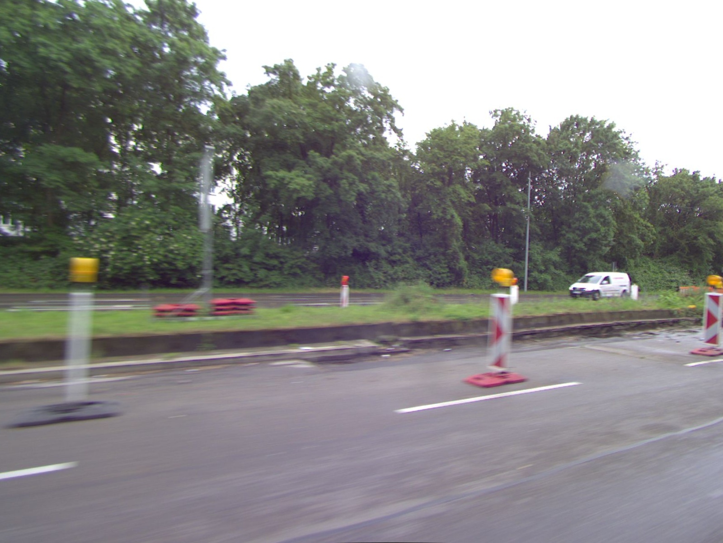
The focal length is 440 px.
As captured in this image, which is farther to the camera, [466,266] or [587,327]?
[466,266]

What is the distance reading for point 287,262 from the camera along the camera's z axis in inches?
1142

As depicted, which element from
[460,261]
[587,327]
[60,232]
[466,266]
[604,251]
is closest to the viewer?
[587,327]

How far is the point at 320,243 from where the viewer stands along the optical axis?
98.3 ft

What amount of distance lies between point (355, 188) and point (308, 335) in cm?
1863

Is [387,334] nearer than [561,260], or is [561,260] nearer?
[387,334]

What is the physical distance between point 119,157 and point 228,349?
25.1 meters

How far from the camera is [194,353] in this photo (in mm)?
7721

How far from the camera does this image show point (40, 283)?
24.0m

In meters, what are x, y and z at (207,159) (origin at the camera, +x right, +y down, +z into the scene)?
(-3.07, -2.14, 9.18)

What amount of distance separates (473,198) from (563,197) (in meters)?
8.07

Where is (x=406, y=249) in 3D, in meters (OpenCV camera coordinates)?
(3.51, -1.59, 33.78)

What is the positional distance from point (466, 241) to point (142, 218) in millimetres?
26539

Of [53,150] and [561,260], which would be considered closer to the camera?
[53,150]

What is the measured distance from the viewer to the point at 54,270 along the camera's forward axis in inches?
979

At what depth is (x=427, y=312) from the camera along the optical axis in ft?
36.2

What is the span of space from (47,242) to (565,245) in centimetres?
3895

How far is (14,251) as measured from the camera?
25.5m

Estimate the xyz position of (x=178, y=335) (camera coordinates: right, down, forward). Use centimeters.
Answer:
(-315, 106, 795)

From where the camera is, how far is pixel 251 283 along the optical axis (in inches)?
1104

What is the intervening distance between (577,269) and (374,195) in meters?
23.4

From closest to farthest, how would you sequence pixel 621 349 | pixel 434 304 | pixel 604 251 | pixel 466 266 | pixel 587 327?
pixel 621 349, pixel 434 304, pixel 587 327, pixel 466 266, pixel 604 251

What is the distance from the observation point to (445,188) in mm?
33808
